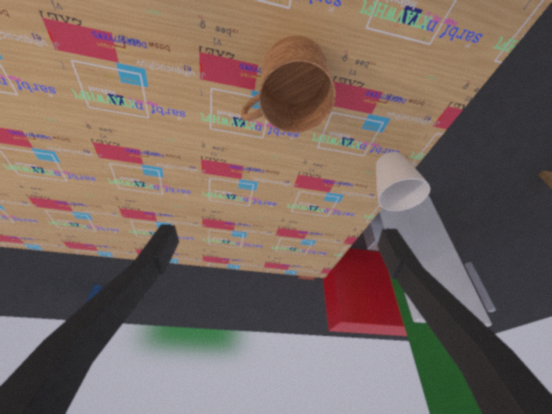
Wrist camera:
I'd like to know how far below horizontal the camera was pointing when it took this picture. 40 degrees
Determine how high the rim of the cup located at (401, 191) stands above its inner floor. 84 millimetres
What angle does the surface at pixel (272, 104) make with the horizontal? 89 degrees
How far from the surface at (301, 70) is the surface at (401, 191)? 298 millimetres
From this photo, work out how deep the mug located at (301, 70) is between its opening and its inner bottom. 77 millimetres
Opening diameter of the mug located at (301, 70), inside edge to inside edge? 95 millimetres
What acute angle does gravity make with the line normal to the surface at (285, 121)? 89 degrees
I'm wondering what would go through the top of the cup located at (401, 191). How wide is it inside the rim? 83 millimetres
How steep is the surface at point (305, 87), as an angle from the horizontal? 0 degrees
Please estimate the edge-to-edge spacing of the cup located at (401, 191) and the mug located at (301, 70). 172 millimetres
